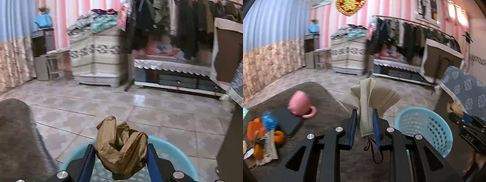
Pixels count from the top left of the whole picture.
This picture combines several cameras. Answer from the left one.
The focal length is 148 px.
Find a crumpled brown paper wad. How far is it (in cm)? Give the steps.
Position in the image: (121, 145)
Opposite edges: (94, 145), (146, 151)
Size in the image = √((146 − 94)² + (151 − 145)²) = 52 px
Real size ≈ 4.2 cm
Distance = focal length × real size / size in the image = 148 × 4.2 / 52 = 12.0 cm
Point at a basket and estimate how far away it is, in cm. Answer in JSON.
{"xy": [181, 167], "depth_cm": 25.4}
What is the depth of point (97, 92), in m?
1.90
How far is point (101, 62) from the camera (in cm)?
188.1
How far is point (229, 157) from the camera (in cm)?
56.0
